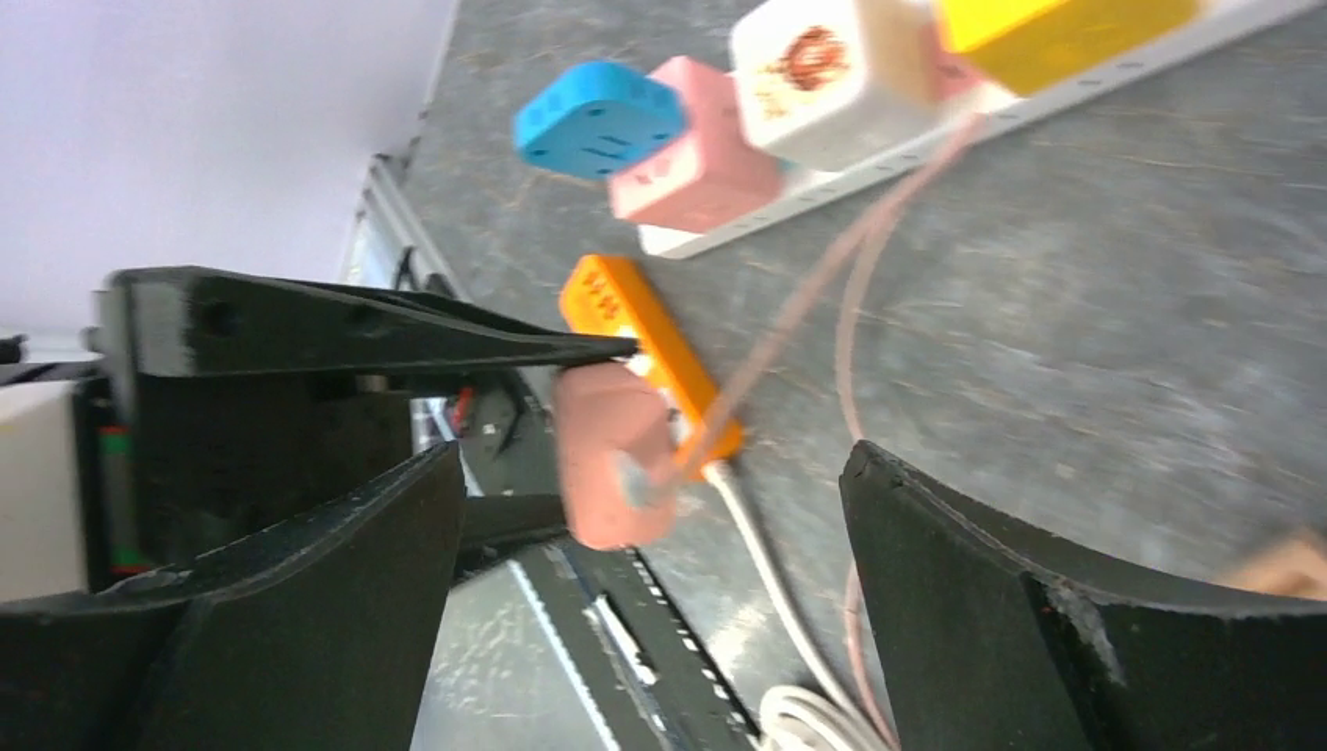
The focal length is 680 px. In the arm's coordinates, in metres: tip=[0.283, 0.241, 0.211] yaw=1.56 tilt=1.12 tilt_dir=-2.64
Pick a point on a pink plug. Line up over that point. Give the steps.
Pink plug: pixel (611, 454)
Where the gripper would land: (987, 420)
Gap right in the image ≈ -0.031 m
Gap up in the image ≈ -0.003 m
Image right, in the arm's axes = (cos(yaw), sin(yaw)) = (cos(1.56), sin(1.56)) = (0.011, 1.000)
Image up, in the arm's axes = (-sin(yaw), cos(yaw)) = (-1.000, 0.011)
Move = gap right × image right + gap up × image up = -0.031 × (0.011, 1.000) + (-0.003) × (-1.000, 0.011) = (0.003, -0.031) m
Goal = tip + move = (0.283, 0.241) + (0.003, -0.031) = (0.286, 0.210) m
Distance to move = √(0.003² + (-0.031)²) = 0.031 m
Lined up before the move (within 0.02 m)? 0.031 ≥ 0.02, so no
